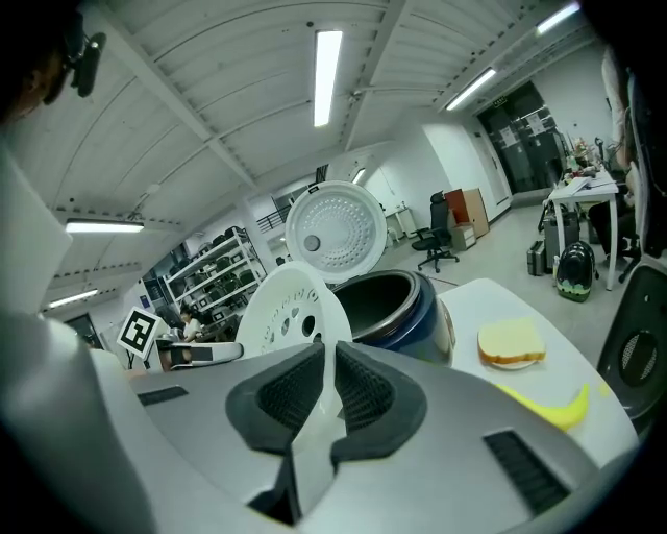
Find the distance between the spot at pixel column 431, row 246 and the spot at pixel column 231, row 304. Report lengths in feet.
=> Close to 12.7 feet.
Find the distance between the spot at pixel column 437, row 245 and the spot at pixel column 458, row 304. Report lengths in feet.
=> Close to 7.0 feet.
Find the distance between the spot at pixel column 211, row 271 and the spot at pixel column 225, row 332. Report lengths in feet.
=> Close to 4.0 feet.
Range to the spot at pixel column 231, row 304 in feet?
=> 9.7 feet.
Is the separation between the spot at pixel column 211, row 271 and the camera under 19 feet?
=> Yes
does the spot at pixel column 196, row 272 sit further than 4.6 feet away from the lens
=> Yes
